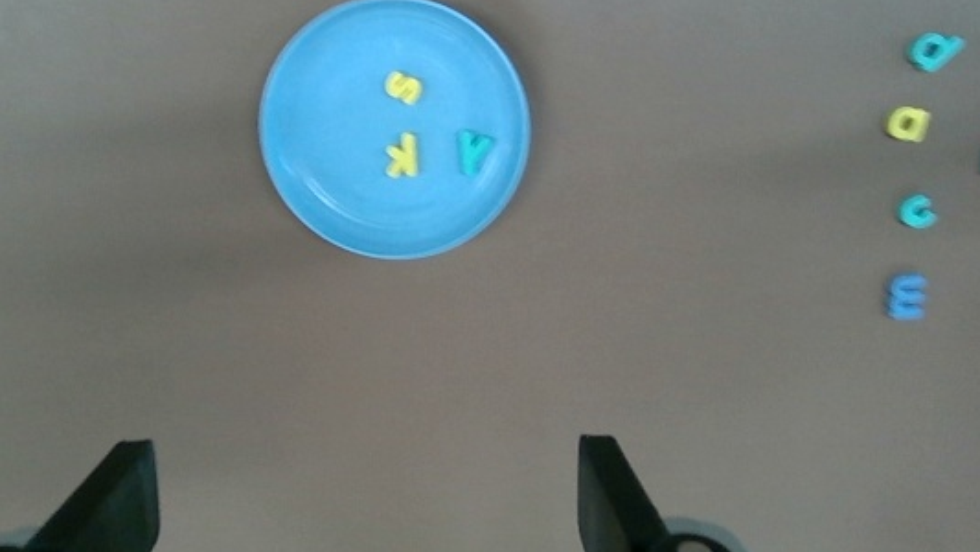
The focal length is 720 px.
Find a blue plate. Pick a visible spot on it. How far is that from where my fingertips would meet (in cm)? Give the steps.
Where the fingertips would meet: at (371, 450), depth ~ 16.4 cm
Blue plate: at (396, 109), depth ~ 54.2 cm
Ahead = object depth - fingertip depth = 54.2 - 16.4 = 37.8 cm
Right of the fingertips ~ -0.5 cm
Down from the fingertips ~ -11.7 cm
Total distance = sqrt(ahead**2 + right**2 + down**2) = sqrt(37.8**2 + (-0.5)**2 + (-11.7)**2) = 39.6 cm
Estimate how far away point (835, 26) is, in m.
0.524
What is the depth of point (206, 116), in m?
0.552
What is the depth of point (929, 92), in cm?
53.4
